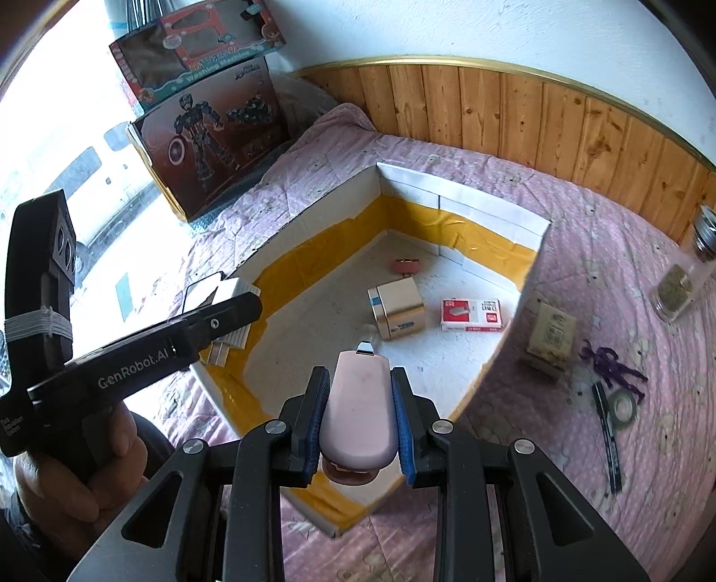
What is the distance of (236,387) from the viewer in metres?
0.254

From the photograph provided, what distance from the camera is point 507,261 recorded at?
0.277m

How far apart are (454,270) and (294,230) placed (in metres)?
0.206

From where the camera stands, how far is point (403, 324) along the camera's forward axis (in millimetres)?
282

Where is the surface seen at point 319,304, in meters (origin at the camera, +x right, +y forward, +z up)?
(-0.049, 0.351, -0.002)

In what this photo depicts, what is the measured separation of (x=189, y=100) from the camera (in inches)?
17.15

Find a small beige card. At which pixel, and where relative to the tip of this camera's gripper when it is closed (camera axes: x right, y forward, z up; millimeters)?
[551, 336], offset (203, 109, 2)

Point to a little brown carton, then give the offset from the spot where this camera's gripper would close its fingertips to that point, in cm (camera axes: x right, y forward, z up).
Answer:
(396, 307), offset (3.7, 14.3, 3.3)

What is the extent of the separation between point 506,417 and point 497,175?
17.83 inches

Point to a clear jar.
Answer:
(680,287)

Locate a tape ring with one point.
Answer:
(624, 405)

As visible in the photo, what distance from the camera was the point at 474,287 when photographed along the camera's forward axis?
32.0 centimetres

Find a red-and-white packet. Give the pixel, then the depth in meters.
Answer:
[470,316], 0.283 meters

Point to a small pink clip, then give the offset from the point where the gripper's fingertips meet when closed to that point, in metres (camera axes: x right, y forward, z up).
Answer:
[407,264], offset (0.063, 0.217, 0.086)

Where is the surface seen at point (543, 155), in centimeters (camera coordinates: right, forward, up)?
(39.2, 42.1, 31.3)

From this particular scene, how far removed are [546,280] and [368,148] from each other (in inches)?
20.25

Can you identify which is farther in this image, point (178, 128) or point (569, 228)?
point (178, 128)

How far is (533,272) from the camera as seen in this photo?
0.639 feet

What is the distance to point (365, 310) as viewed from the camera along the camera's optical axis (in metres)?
0.333

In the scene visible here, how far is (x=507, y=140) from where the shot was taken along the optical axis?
0.457m

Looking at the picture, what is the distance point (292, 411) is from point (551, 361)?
0.257 meters

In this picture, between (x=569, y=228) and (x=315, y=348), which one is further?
(x=569, y=228)

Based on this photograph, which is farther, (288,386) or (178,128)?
(178,128)
